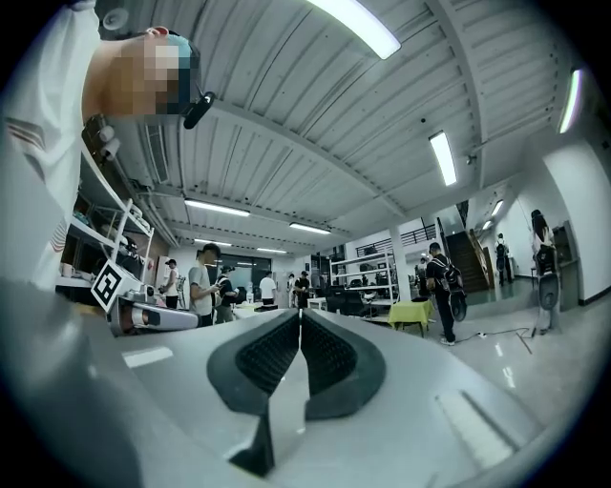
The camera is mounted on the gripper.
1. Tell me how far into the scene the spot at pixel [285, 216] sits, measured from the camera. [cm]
The depth is 362.5cm.
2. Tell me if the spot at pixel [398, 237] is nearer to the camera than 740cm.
yes
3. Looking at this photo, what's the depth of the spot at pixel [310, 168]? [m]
Close to 2.183m.
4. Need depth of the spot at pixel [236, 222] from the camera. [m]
Depth: 4.045m.
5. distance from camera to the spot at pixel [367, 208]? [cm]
I'd estimate 338.7cm.
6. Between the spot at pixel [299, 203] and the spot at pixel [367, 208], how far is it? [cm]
About 170.0cm.
